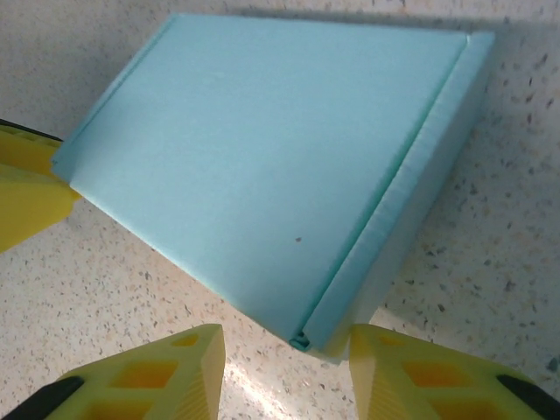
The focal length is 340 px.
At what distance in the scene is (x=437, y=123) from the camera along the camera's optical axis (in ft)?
0.295

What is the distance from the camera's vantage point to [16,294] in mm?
285

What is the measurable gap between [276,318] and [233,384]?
3.82 inches

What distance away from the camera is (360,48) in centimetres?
11.0

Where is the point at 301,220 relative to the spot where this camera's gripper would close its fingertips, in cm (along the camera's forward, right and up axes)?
(0.1, 0.4, 3.3)

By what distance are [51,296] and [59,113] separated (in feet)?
0.542

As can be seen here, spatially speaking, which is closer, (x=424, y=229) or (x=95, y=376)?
(x=95, y=376)

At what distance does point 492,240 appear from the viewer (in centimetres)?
12.0

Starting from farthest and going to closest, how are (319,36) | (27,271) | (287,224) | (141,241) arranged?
(27,271) → (141,241) → (319,36) → (287,224)

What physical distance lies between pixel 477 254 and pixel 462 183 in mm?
27

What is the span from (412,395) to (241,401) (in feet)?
0.400

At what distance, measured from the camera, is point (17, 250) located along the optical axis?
299 millimetres

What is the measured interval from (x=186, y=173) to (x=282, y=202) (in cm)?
4.1

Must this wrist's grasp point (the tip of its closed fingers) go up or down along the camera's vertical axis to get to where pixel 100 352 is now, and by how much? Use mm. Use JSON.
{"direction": "down", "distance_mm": 54}

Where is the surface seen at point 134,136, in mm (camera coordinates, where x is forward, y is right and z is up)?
(143, -62, 33)

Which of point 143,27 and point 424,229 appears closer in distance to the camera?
point 424,229

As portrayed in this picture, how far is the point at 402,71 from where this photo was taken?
0.100m

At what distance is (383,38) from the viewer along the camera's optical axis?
0.355 feet

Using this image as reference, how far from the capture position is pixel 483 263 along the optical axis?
120 millimetres

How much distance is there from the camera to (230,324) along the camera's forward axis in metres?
0.170

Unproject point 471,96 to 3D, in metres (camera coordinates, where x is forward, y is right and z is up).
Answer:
(0.098, 0.055, 0.034)

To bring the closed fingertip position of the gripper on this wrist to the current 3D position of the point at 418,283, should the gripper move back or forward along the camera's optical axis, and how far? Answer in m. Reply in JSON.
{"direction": "forward", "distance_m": 0.037}

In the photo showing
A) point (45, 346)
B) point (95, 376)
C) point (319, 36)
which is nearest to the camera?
point (95, 376)

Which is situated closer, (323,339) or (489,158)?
(323,339)

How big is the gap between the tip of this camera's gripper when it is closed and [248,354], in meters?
0.077

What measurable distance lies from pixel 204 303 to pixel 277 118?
11.1 cm

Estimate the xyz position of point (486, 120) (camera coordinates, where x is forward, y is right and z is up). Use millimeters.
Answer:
(129, 78, 35)
